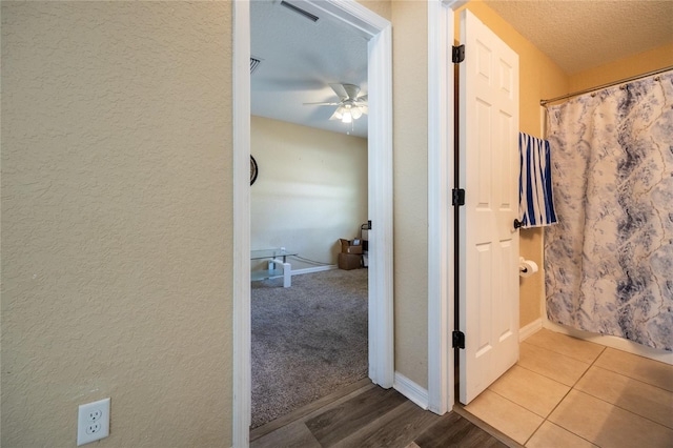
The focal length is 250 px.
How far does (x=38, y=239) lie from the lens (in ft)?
2.32

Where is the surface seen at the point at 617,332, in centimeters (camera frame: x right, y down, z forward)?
(203, 79, 183)

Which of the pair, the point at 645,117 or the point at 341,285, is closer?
the point at 645,117

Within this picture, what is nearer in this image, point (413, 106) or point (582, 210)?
point (413, 106)

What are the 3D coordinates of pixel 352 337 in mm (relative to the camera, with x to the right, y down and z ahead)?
(134, 928, 2082)

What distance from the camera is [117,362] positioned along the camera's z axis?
804mm

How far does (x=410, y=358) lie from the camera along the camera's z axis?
1.42m

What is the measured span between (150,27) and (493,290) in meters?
1.95

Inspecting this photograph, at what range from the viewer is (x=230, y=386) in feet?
3.28

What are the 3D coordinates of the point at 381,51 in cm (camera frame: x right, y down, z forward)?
(26, -100, 146)

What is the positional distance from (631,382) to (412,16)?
2.49m

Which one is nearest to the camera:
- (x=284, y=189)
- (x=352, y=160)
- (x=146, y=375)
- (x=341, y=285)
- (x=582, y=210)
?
(x=146, y=375)

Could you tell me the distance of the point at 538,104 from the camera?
7.11 feet

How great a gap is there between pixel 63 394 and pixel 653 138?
321 centimetres

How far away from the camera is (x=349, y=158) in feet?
16.8

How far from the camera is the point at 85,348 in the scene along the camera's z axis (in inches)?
30.0

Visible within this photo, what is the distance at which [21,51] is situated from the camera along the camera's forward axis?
680mm

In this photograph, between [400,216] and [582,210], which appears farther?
[582,210]

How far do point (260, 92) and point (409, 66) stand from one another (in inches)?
92.6

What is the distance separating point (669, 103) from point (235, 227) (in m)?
2.69

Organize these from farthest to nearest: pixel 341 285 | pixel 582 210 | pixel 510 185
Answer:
pixel 341 285
pixel 582 210
pixel 510 185

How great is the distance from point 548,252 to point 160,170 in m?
2.83

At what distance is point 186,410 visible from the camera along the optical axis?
0.92 meters
